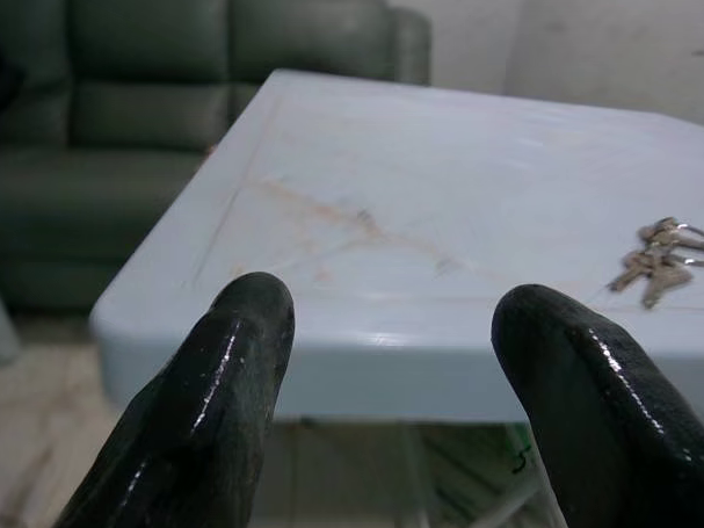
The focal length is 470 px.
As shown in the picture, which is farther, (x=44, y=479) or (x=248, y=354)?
(x=44, y=479)

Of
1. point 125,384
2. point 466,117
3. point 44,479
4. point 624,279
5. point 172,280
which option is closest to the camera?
point 125,384

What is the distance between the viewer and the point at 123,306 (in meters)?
0.20

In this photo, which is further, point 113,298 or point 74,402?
point 74,402

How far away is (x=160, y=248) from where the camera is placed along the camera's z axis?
0.811 feet

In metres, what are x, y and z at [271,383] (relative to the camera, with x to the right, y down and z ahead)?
(-0.015, 0.022, 0.089)

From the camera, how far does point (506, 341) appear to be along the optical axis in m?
0.10

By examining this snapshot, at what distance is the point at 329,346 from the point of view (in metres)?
0.20

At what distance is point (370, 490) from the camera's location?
3.026ft

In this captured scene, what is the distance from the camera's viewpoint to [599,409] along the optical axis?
0.216 ft

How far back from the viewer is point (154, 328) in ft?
0.62

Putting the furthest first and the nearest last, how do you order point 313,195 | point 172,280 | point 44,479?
point 44,479 → point 313,195 → point 172,280

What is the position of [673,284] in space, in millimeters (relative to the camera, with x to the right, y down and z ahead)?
(190, 12, 272)

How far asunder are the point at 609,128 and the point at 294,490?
84.4cm

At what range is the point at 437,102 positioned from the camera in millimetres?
762

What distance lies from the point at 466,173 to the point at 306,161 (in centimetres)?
14.7

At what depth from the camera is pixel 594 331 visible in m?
0.07

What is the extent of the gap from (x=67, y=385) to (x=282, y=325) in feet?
3.91

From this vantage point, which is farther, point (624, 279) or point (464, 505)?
point (464, 505)

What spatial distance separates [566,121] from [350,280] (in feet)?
2.09

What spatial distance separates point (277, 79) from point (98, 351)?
26.39 inches

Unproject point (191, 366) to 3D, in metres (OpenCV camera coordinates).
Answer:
(-0.023, 0.014, 0.067)

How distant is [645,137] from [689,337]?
1.816 feet
